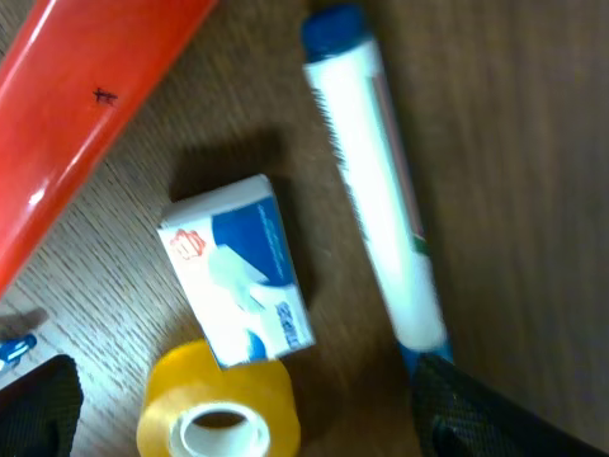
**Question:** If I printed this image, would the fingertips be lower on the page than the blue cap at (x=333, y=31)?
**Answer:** Yes.

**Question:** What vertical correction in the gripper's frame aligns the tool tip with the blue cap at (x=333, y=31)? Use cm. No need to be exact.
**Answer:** For the arm to point straight at the blue cap at (x=333, y=31), its up/down shift in gripper coordinates is 7 centimetres up.

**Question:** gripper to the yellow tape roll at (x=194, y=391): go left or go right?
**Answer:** For the yellow tape roll at (x=194, y=391), it's left.

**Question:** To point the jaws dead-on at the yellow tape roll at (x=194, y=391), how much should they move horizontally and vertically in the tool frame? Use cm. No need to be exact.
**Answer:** Move the gripper 2 centimetres to the left and 3 centimetres down.

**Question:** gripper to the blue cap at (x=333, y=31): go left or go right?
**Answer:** For the blue cap at (x=333, y=31), it's right.

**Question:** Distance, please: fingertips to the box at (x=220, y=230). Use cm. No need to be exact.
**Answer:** Roughly 4 centimetres.

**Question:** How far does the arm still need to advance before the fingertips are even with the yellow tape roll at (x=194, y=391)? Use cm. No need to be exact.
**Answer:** Looks like 2 centimetres.

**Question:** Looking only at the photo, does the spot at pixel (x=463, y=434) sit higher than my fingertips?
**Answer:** No.

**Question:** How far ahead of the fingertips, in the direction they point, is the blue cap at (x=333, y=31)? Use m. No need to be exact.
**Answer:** The blue cap at (x=333, y=31): 0.03 metres.

